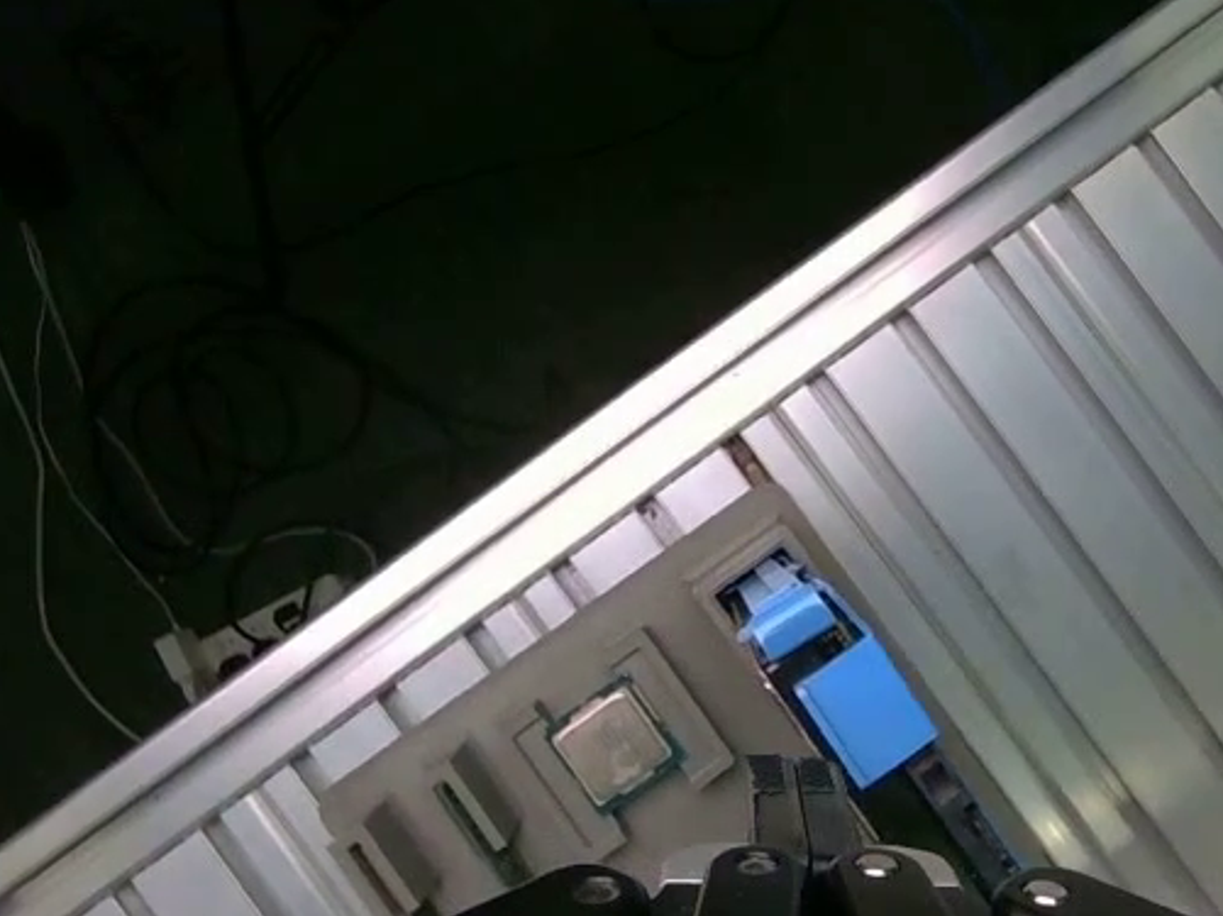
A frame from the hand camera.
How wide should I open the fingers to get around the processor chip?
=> approx. 3.5 centimeters
